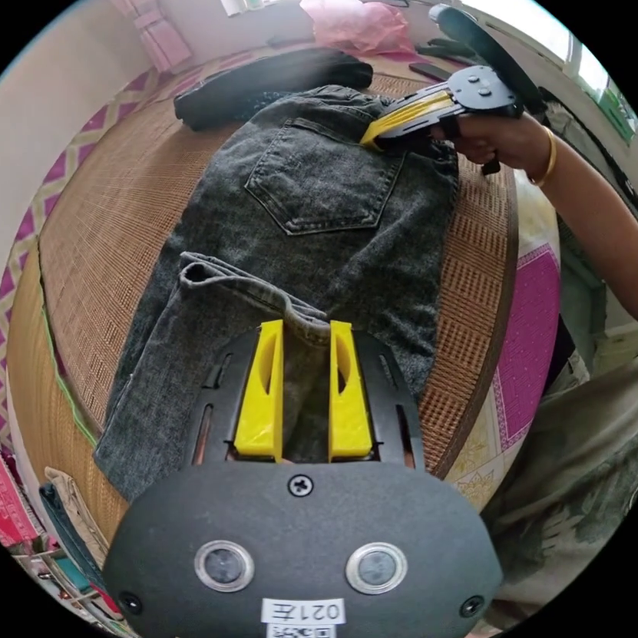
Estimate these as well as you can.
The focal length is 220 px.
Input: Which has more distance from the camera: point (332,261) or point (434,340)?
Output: point (332,261)
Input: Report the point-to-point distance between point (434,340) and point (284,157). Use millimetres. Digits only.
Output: 288
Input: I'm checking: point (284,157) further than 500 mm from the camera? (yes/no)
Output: No.
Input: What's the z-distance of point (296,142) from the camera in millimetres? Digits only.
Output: 245
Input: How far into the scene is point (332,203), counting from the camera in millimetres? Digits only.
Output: 225
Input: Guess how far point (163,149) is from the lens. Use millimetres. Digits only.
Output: 381
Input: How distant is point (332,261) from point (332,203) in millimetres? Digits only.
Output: 68
